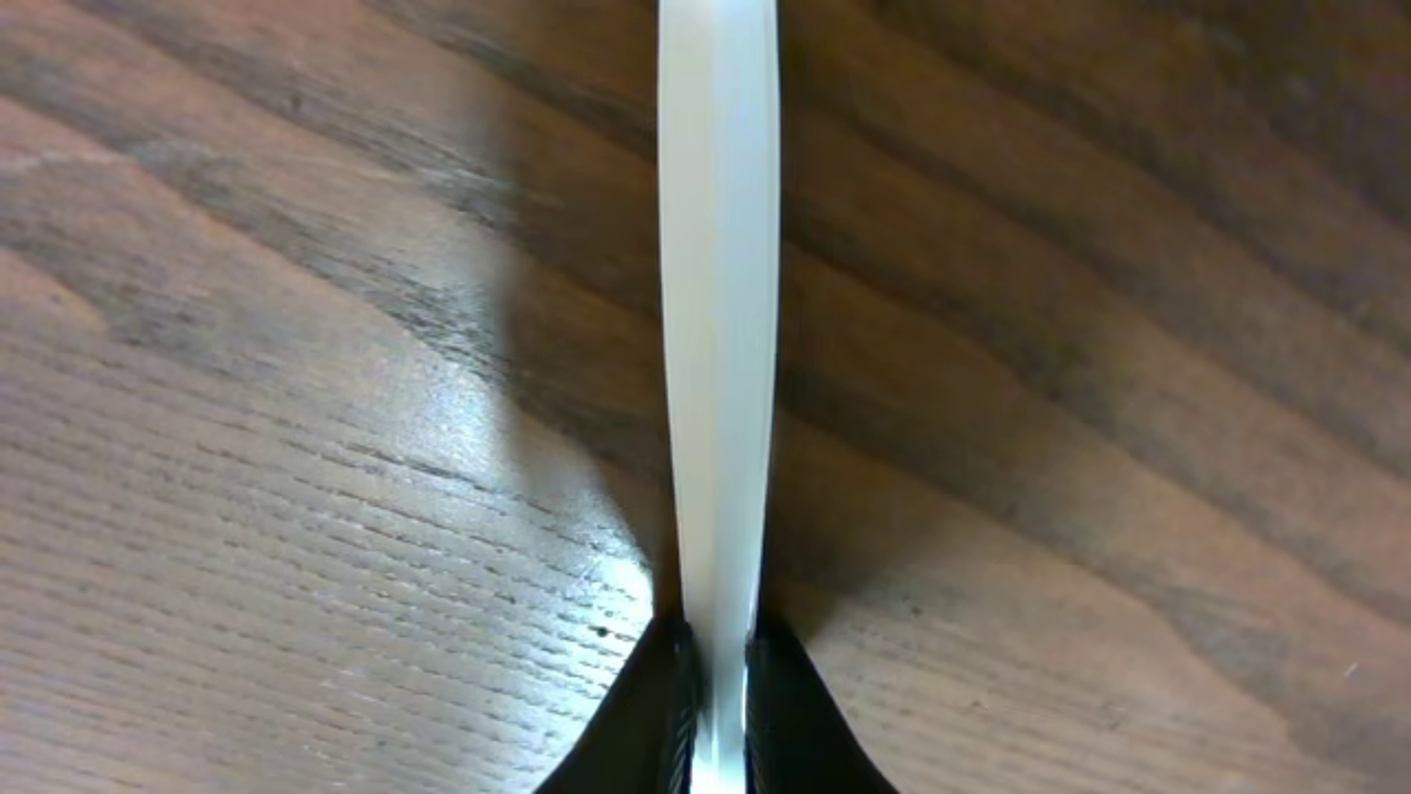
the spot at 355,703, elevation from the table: 0.0 cm
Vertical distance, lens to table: 7.2 cm
